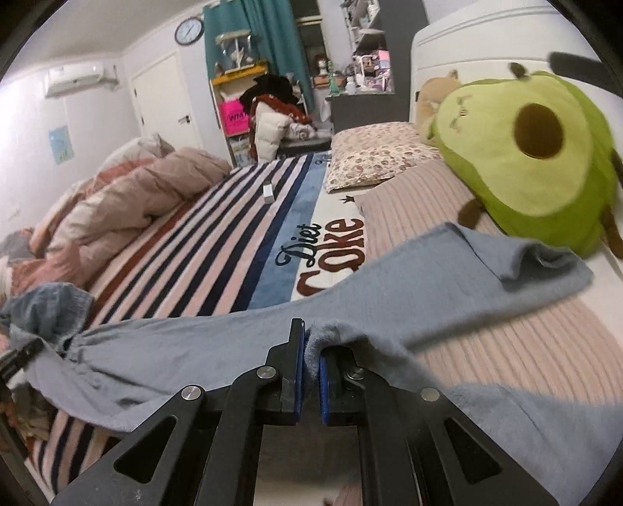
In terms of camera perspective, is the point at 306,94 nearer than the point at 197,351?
No

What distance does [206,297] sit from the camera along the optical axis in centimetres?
40.2

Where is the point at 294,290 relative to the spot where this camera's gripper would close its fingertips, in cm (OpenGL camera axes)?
(-1.9, -0.3, -24.7)

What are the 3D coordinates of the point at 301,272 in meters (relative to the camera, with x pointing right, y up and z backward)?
(-0.007, -0.012, -0.404)

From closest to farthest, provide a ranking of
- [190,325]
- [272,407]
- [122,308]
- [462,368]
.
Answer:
1. [272,407]
2. [462,368]
3. [190,325]
4. [122,308]

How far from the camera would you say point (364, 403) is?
66mm

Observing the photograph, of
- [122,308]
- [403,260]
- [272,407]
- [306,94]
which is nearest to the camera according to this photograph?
[272,407]

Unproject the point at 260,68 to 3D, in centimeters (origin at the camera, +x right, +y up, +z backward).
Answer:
(-47.0, 202.5, -182.2)

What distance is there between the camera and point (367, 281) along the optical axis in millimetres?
283

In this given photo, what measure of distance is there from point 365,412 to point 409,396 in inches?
0.70

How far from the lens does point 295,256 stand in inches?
17.51

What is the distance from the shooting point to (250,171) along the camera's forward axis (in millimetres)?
999

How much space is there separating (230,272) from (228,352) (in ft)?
0.65

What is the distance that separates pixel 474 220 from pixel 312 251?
28.5 centimetres

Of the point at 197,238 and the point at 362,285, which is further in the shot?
the point at 197,238

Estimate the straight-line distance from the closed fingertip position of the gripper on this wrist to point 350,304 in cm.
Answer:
14.8

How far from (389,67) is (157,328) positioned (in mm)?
1367

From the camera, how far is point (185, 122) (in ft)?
7.94

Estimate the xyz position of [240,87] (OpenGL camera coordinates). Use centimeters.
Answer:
(-72.7, 195.5, -204.5)

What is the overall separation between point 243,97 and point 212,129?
3.605 feet

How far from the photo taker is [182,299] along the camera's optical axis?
0.41m

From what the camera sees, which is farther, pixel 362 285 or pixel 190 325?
pixel 190 325

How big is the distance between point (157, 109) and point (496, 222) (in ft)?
12.02

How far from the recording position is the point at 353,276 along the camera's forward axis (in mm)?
312

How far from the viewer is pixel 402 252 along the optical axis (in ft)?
0.93

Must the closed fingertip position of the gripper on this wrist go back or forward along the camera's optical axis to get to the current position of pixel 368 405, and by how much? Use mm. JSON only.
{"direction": "back", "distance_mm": 67}

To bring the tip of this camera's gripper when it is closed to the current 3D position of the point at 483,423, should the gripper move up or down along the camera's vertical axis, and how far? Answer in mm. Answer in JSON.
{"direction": "down", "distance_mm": 57}
